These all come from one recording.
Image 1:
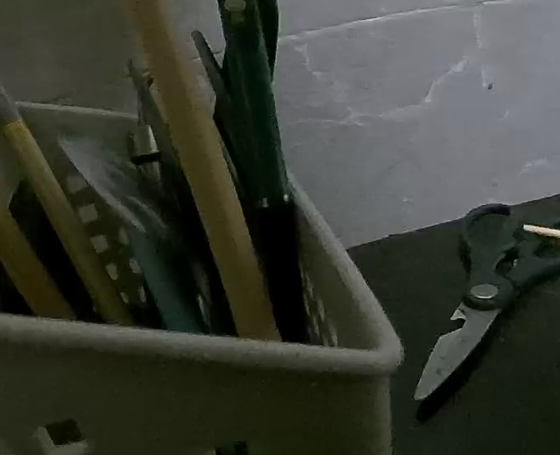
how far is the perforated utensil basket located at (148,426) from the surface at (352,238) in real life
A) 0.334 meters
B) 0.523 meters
A
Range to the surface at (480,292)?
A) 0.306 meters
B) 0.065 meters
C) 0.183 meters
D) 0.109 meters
A
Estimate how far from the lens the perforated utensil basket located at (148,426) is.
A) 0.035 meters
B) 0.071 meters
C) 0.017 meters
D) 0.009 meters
B
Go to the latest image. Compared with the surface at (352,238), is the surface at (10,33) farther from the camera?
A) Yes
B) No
B
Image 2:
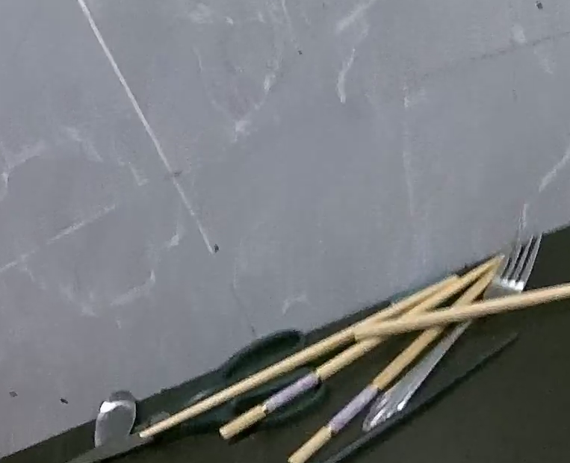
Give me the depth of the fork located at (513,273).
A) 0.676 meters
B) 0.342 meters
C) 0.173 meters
B
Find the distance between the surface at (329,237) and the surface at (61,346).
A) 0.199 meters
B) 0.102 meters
A
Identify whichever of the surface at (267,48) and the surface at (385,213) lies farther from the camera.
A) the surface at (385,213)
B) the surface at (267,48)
A
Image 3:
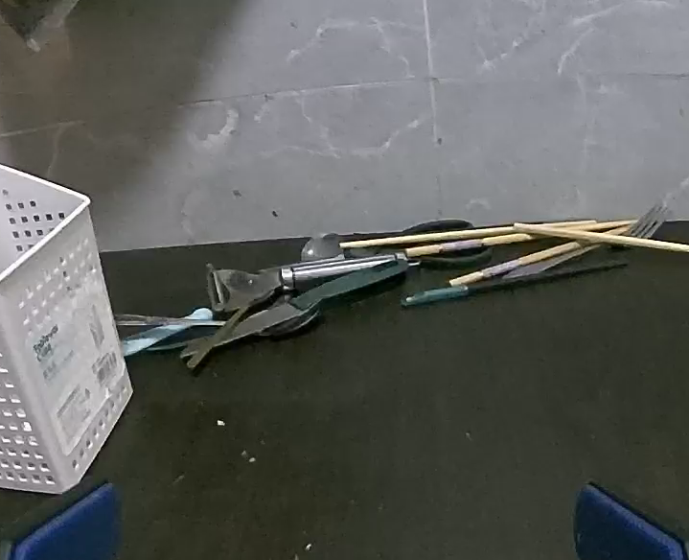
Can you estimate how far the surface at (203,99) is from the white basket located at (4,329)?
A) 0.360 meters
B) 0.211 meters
A
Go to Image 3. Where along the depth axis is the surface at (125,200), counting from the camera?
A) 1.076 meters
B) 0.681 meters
B
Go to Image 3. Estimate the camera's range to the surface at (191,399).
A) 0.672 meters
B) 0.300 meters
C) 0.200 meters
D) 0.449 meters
D
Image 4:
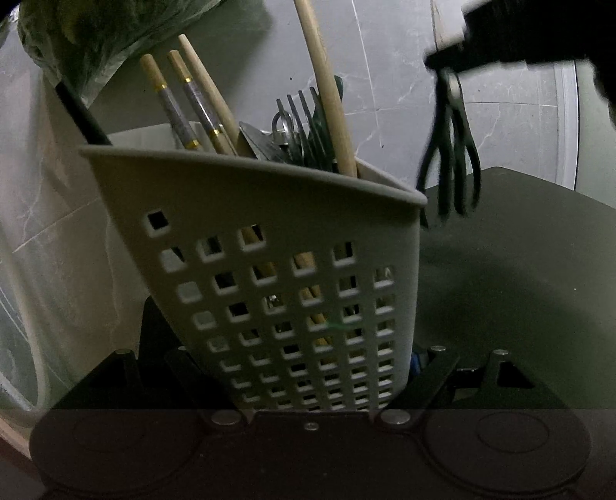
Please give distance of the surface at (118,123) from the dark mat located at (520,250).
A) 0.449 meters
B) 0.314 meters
A
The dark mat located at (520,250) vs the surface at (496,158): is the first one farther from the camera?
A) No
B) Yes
A
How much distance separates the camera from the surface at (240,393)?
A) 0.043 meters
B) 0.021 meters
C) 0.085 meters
C
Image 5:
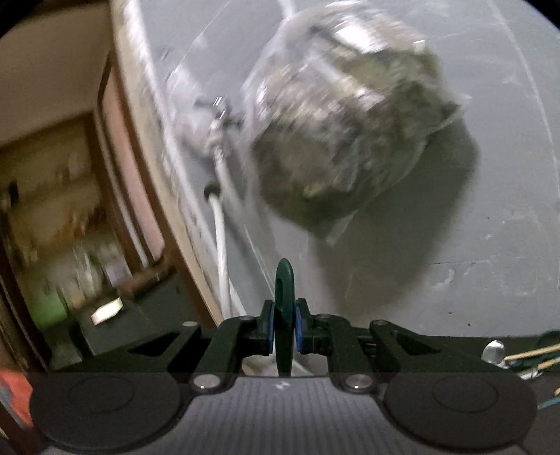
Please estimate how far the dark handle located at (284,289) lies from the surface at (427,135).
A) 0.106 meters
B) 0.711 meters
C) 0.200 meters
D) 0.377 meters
C
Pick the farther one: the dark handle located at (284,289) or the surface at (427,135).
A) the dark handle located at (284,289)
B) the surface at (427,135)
B
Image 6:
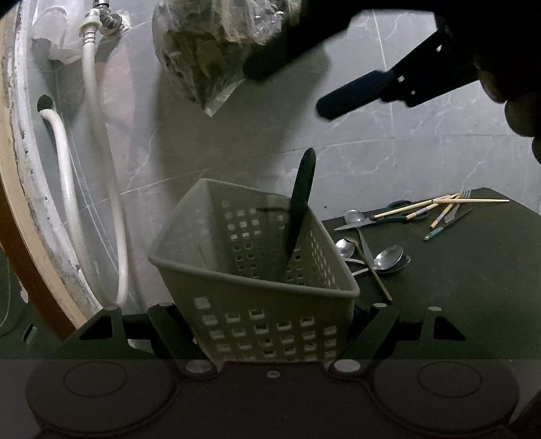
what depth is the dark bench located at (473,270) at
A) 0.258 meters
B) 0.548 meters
A
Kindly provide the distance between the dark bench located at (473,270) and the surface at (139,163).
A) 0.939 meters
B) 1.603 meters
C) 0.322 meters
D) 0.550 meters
D
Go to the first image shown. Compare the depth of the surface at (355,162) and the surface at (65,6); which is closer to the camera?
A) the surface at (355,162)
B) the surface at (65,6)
B
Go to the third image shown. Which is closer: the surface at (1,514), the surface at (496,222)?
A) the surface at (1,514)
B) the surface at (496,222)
A
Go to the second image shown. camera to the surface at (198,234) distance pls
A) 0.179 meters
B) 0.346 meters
B
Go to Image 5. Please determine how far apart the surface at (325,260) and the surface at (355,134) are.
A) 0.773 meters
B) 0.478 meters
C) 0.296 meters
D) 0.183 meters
C
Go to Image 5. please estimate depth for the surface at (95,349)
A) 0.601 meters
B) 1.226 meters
A
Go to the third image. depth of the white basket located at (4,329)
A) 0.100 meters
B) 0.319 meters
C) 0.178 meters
B
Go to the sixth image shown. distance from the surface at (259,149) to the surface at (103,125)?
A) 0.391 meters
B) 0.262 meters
B
